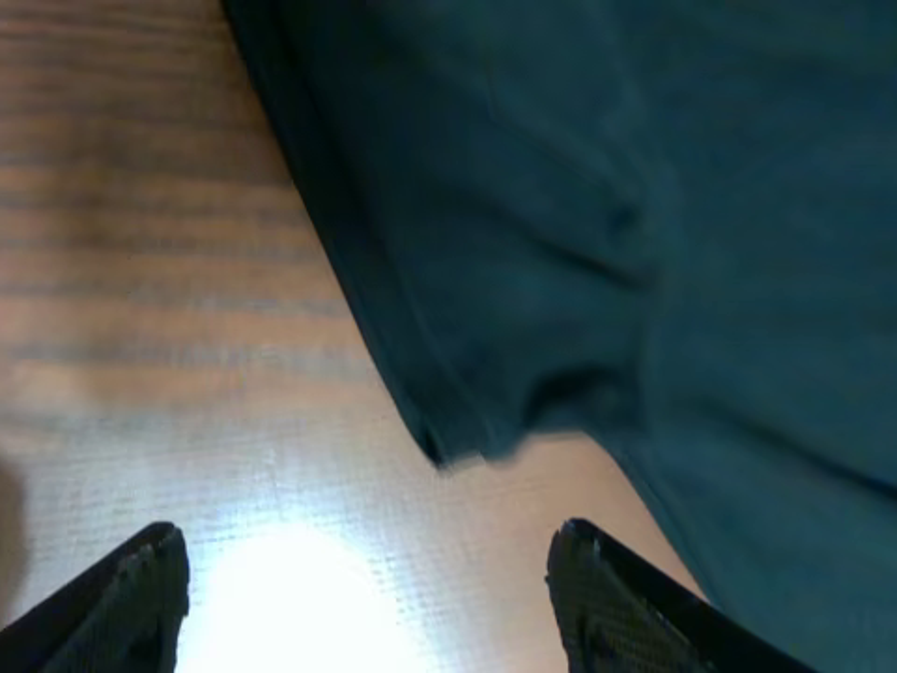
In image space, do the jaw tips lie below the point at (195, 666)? No.
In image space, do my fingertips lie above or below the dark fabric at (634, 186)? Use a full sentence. In the 2D image, the fingertips are below the dark fabric at (634, 186).
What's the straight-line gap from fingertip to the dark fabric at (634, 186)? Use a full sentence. The gap from the gripper tips to the dark fabric at (634, 186) is around 14.8 cm.
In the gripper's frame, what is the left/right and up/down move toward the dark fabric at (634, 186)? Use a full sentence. The alignment correction needed for the dark fabric at (634, 186) in the gripper's own frame is 8.3 cm right and 3.2 cm up.
